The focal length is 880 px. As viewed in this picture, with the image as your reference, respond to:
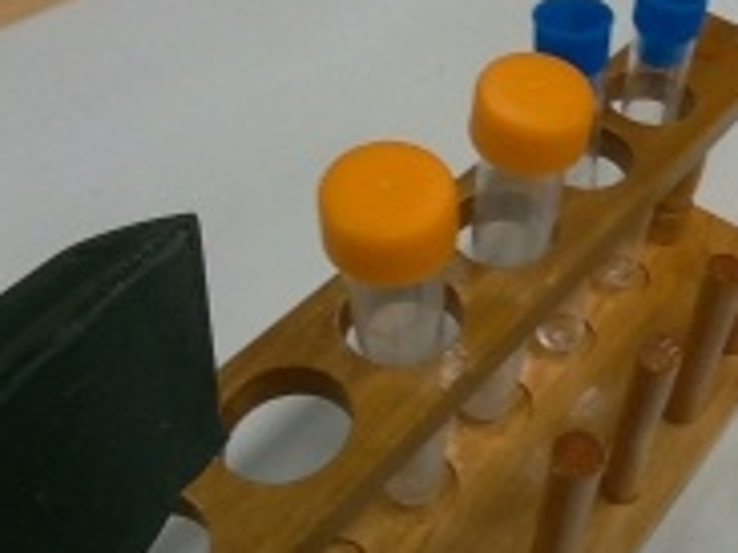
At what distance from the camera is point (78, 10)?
39.9 cm

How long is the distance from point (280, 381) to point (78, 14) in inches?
11.29

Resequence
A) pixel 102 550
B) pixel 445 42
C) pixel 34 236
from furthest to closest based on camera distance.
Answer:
pixel 445 42 → pixel 34 236 → pixel 102 550

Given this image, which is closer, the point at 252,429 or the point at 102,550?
the point at 102,550

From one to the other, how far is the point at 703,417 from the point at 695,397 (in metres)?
0.01

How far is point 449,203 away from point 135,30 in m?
0.29

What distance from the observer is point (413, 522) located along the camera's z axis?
21.5cm

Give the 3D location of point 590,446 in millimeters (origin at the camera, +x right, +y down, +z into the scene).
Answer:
(41, 31, 159)

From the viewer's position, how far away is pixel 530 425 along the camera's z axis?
22.9 cm

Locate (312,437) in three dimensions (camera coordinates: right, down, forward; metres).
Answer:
(-0.014, 0.044, 0.251)

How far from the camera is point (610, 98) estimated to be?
209 millimetres

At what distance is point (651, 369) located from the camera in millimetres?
170

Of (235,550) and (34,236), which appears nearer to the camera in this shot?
(235,550)

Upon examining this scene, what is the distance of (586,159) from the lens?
0.632 ft

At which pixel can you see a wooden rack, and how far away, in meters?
[506,401], 0.226 meters

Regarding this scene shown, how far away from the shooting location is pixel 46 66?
37.3 centimetres

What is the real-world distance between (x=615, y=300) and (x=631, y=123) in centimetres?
7.1

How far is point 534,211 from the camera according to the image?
16.1 cm
